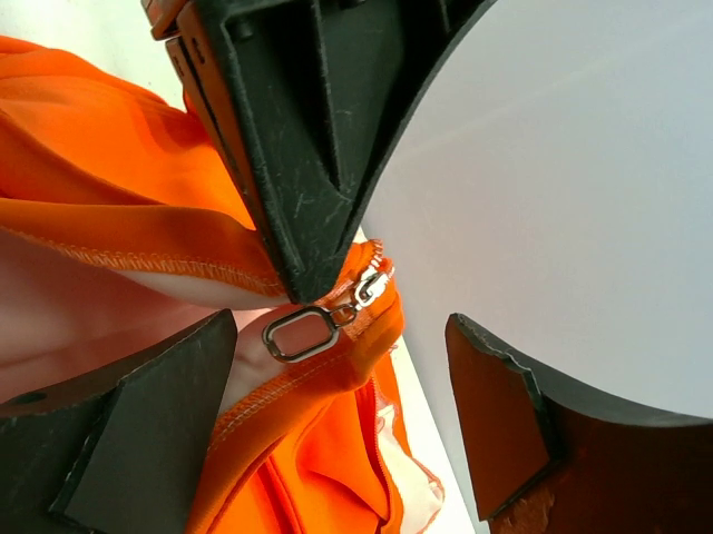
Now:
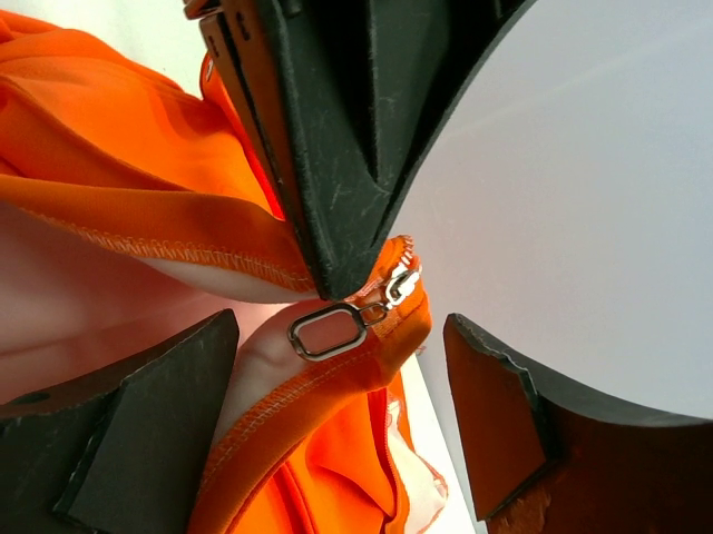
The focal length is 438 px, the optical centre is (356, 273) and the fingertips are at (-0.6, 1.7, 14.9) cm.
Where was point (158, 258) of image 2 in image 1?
[136, 270]
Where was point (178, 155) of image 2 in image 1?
[160, 169]
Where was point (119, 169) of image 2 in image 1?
[96, 186]
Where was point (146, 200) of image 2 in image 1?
[121, 215]
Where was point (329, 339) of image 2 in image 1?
[303, 342]
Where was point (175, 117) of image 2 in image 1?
[158, 131]
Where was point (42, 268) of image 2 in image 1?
[30, 284]
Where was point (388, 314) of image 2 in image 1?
[358, 315]
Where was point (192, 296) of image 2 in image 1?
[179, 306]
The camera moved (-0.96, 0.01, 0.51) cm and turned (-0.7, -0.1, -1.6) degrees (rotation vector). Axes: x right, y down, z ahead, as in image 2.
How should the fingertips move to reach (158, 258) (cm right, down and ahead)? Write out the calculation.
Same point in image 1: (136, 270)
Lens distortion: small
Corrected for the turn = (136, 270) rotated by (0.7, 0.1, 1.6) degrees = (137, 259)
Parallax in x = 137 − 158 = -21 px
Pixels from centre = 137 − 356 = -219 px
Depth = (focal length × move right − pixels from centre × move ahead) / parallax = (438 × (-0.96) − (-219) × 0.51) / (-21) = (-420.48 − (-111.69)) / (-21) = -308.79 / (-21) = 14.7 cm
Right of the camera = (x − centre x) × depth / focal length = (158 − 356) × 14.7 / 438 = -6.6 cm
Down from the camera = (y − centre y) × depth / focal length = (258 − 273) × 14.7 / 438 = -0.5 cm
Offset = (right, down, depth) − fingertips = (-6.6, -0.5, 14.7) − (-0.6, 1.7, 14.9) = (-6.0, -2.2, -0.2) cm
If I closed now, would that point be between the fingertips? no
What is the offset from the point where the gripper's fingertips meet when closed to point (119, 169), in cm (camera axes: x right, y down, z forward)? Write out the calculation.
Same point in image 1: (96, 186)
Lens distortion: small
Corrected for the turn = (96, 186) rotated by (0.7, 0.1, 1.6) degrees = (99, 173)
Parallax in x = 99 − 119 = -20 px
Pixels from centre = 99 − 356 = -257 px
Depth = (focal length × move right − pixels from centre × move ahead) / parallax = (438 × (-0.96) − (-257) × 0.51) / (-20) = (-420.48 − (-131.07)) / (-20) = -289.41 / (-20) = 14.5 cm
Right of the camera = (x − centre x) × depth / focal length = (119 − 356) × 14.5 / 438 = -7.8 cm
Down from the camera = (y − centre y) × depth / focal length = (169 − 273) × 14.5 / 438 = -3.4 cm
Offset = (right, down, depth) − fingertips = (-7.8, -3.4, 14.5) − (-0.6, 1.7, 14.9) = (-7.2, -5.1, -0.4) cm
If I closed now, would that point be between the fingertips? no
